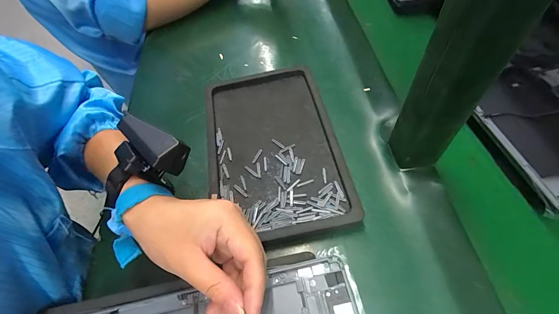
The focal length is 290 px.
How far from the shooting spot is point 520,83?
0.378 metres

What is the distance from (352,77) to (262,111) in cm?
14.8

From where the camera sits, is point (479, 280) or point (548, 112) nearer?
point (479, 280)

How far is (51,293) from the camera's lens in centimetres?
25.1

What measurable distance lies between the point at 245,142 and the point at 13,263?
0.237 metres

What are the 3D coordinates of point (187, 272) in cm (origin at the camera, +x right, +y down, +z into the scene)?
(-6.5, 8.1, 20.4)

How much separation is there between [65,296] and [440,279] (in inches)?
13.74

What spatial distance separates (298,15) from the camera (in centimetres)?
54.2

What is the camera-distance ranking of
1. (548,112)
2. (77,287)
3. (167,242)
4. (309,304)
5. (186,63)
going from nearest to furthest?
1. (167,242)
2. (309,304)
3. (77,287)
4. (548,112)
5. (186,63)

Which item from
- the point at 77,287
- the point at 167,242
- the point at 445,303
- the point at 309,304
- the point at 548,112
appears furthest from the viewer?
the point at 548,112

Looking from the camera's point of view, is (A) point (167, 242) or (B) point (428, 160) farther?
(B) point (428, 160)

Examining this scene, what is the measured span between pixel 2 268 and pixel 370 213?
0.315 meters

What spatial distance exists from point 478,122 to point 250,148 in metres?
0.272

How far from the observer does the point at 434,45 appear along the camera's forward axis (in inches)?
8.79

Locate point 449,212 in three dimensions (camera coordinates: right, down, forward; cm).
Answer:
(17.6, 5.8, 30.0)

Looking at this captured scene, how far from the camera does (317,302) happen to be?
0.760ft

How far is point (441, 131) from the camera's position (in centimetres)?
26.3

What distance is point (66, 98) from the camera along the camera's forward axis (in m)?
0.279

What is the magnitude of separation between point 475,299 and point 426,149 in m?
0.139

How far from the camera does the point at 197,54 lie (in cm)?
49.4

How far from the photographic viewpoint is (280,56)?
487mm

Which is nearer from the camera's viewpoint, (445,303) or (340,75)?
(445,303)

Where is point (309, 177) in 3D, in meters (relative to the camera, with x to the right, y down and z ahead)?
(0.034, 0.023, 0.328)
